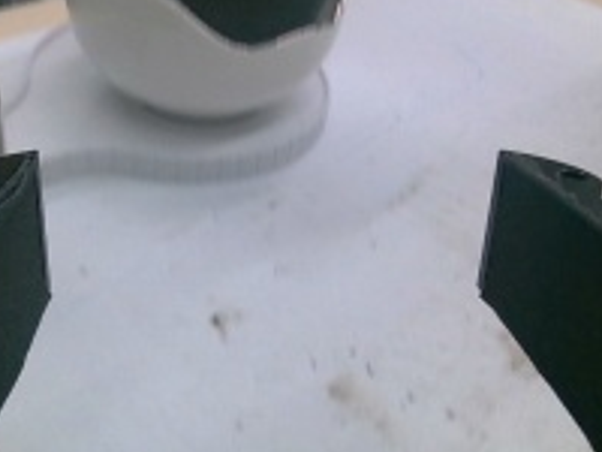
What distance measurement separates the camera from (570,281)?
0.091m

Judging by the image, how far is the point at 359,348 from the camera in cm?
25.9

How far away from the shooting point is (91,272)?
25.9cm

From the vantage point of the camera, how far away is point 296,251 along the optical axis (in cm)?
29.1

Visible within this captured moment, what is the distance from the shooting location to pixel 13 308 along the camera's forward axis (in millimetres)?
84

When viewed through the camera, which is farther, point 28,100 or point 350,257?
point 28,100

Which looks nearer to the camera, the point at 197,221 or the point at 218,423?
the point at 218,423

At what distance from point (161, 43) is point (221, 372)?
138 millimetres

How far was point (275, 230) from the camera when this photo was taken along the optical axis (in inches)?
11.79

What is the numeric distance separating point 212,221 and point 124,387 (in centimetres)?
9.4

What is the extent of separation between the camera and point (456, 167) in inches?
14.28

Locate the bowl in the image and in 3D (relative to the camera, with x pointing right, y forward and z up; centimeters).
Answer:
(203, 64), at (-4.3, 27.7, 7.0)

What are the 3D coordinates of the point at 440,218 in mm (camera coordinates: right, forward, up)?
(66, 328, 4)

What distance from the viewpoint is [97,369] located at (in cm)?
22.8

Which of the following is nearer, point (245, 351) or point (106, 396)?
point (106, 396)

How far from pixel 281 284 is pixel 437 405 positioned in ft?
0.245

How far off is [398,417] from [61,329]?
4.93 inches

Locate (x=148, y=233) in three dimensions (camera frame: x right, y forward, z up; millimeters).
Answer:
(-67, 282, -3)
